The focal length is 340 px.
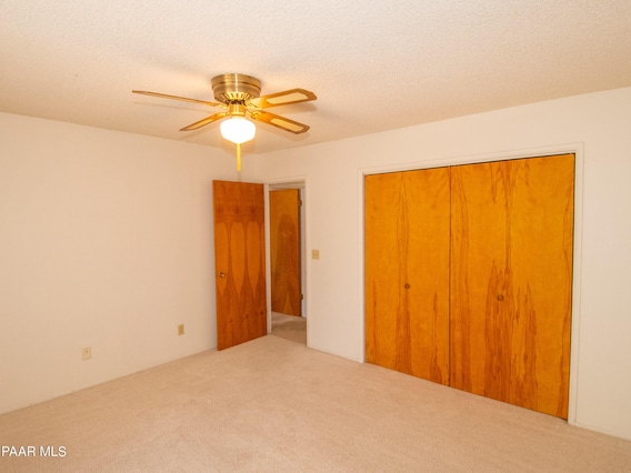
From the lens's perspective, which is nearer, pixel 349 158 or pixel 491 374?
pixel 491 374

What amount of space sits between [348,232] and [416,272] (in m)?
0.84

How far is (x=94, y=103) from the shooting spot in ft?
8.19

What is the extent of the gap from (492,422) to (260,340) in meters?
2.72

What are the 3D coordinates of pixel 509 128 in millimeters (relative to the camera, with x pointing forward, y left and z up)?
(2705, -1512, 845)

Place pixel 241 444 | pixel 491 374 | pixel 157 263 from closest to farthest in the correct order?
1. pixel 241 444
2. pixel 491 374
3. pixel 157 263

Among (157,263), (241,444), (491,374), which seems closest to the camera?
(241,444)

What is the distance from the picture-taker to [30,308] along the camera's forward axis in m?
2.83

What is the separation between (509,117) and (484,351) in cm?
192

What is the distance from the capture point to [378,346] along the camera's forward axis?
3.58 m

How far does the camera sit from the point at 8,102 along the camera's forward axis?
8.05 ft

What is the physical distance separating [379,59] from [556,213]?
1.80 m

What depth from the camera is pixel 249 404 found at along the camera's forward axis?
282 cm

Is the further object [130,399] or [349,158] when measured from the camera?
[349,158]

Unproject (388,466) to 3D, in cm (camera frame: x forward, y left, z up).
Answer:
(209, -44, -140)

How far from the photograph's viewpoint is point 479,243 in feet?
9.59

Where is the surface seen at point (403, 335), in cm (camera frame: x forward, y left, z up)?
(339, -87, -98)

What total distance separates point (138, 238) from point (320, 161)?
2093 millimetres

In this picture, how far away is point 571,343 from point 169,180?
3.90 metres

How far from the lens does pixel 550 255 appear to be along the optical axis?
2613 mm

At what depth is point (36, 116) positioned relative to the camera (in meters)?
2.80

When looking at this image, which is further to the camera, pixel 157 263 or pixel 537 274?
pixel 157 263

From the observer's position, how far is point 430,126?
3.11 meters
